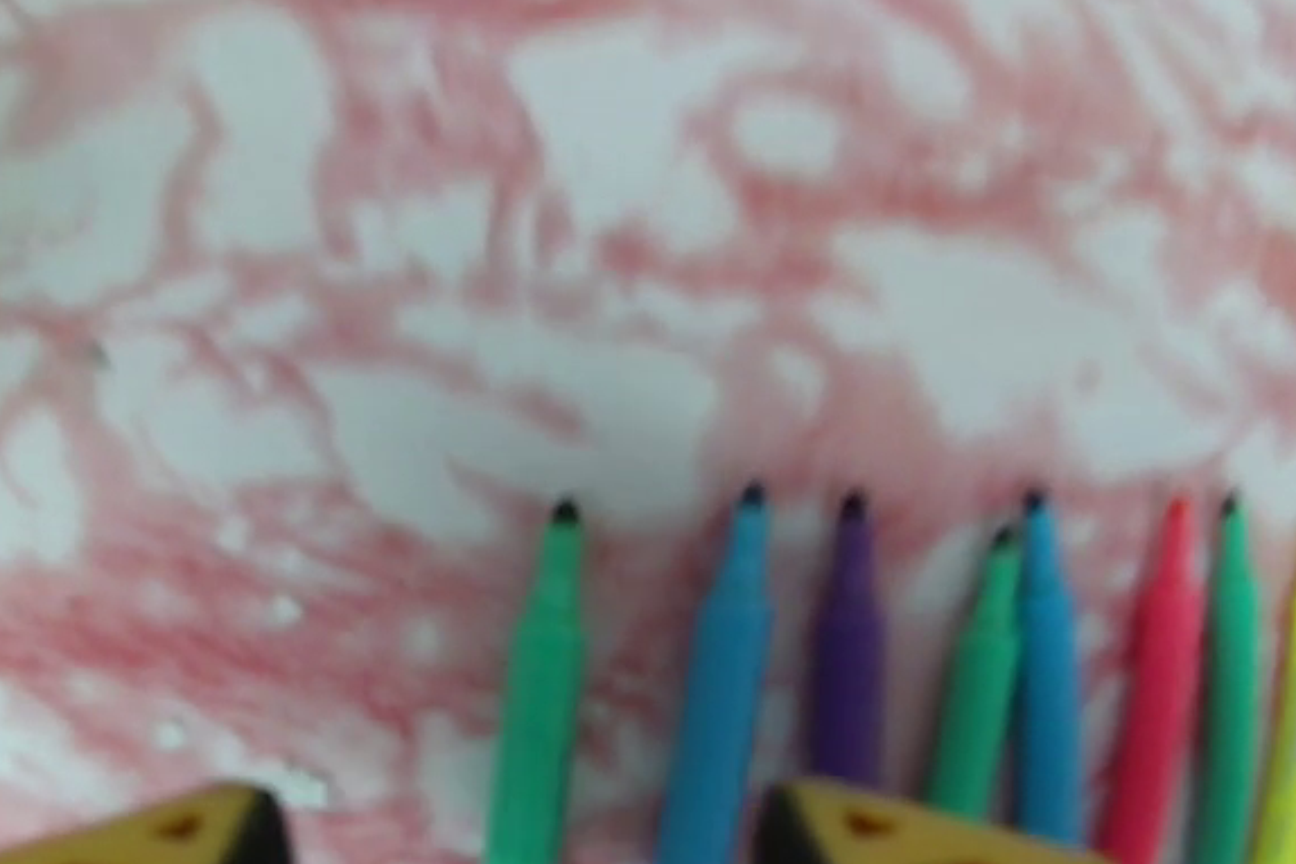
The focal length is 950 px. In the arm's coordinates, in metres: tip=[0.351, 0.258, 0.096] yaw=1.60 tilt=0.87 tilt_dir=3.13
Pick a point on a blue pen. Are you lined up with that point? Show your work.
Blue pen: pixel (705, 770)
Spot straight below the gripper: (522, 803)
Error right in the picture ≈ 0.035 m
Error up in the picture ≈ 0.005 m
Picture right, in the arm's axes = (cos(yaw), sin(yaw)) = (cos(1.60), sin(1.60)) = (-0.029, 1.000)
Picture up, in the arm's axes = (-sin(yaw), cos(yaw)) = (-1.000, -0.029)
Move = error right × picture right + error up × picture up = 0.035 × (-0.029, 1.000) + 0.005 × (-1.000, -0.029) = (-0.006, 0.035) m
Goal = tip + move = (0.351, 0.258) + (-0.006, 0.035) = (0.345, 0.293) m
Distance to move = √((-0.006)² + 0.035²) = 0.036 m
Lined up (within 0.02 m)? 0.036 ≥ 0.02, so no
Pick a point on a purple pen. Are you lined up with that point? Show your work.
Purple pen: pixel (847, 657)
Spot straight below the gripper: (522, 803)
Error right in the picture ≈ 0.067 m
Error up in the picture ≈ 0.026 m
Picture right, in the arm's axes = (cos(yaw), sin(yaw)) = (cos(1.60), sin(1.60)) = (-0.029, 1.000)
Picture up, in the arm's axes = (-sin(yaw), cos(yaw)) = (-1.000, -0.029)
Move = error right × picture right + error up × picture up = 0.067 × (-0.029, 1.000) + 0.026 × (-1.000, -0.029) = (-0.028, 0.066) m
Goal = tip + move = (0.351, 0.258) + (-0.028, 0.066) = (0.323, 0.324) m
Distance to move = √((-0.028)² + 0.066²) = 0.072 m
Lined up (within 0.02 m)? 0.072 ≥ 0.02, so no
